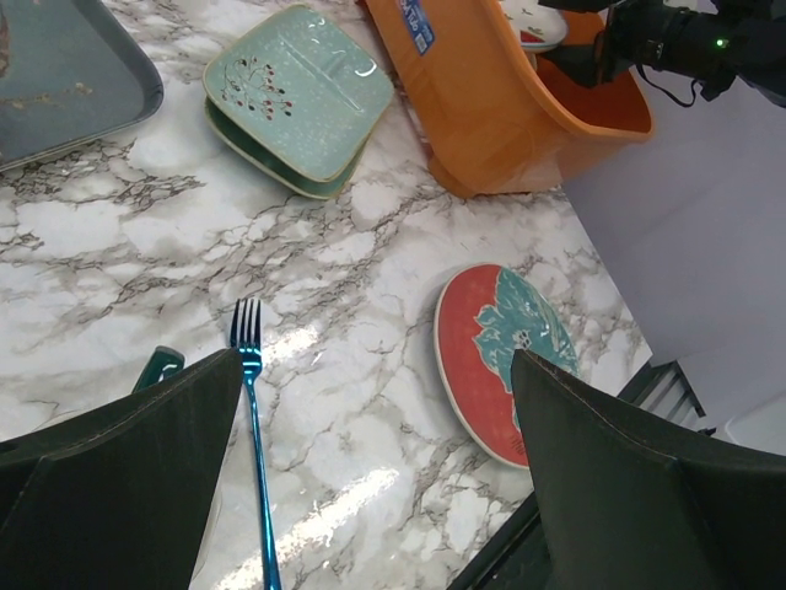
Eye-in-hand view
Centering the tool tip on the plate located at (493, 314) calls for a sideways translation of 4.4 inches right.
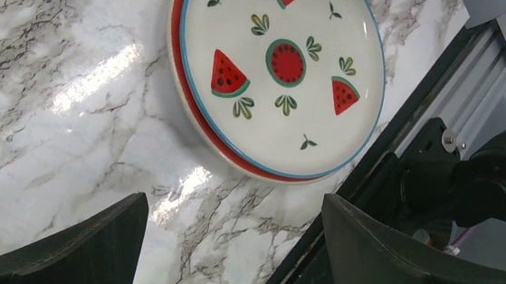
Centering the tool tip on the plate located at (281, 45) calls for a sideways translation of 1.3 inches right.
